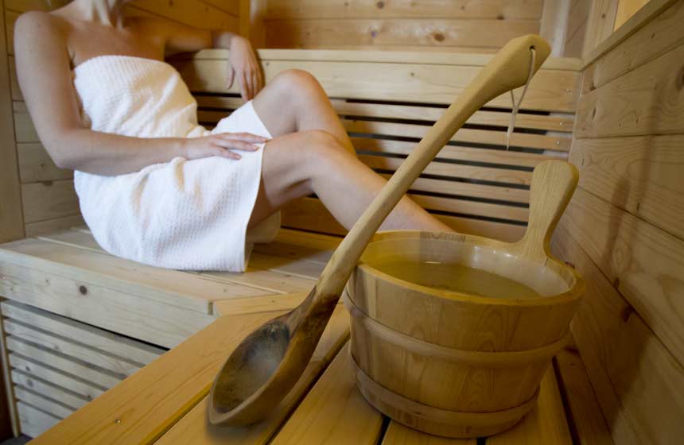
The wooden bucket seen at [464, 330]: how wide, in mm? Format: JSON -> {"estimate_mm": 243}
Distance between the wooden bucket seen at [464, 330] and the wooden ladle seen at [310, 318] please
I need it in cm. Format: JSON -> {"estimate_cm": 12.7}
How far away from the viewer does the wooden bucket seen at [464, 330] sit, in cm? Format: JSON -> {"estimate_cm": 38.9}
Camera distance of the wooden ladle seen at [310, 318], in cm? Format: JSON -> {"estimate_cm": 44.2}
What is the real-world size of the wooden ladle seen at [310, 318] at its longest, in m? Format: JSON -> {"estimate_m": 0.411}
